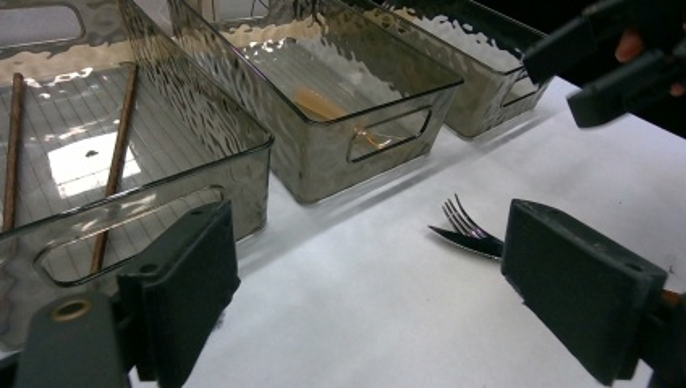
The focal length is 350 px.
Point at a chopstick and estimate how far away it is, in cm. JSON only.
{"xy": [130, 97], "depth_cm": 30.7}
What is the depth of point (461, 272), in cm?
24.4
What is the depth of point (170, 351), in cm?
6.4
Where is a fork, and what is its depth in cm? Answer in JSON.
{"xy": [470, 236], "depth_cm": 26.1}
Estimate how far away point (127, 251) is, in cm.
21.1
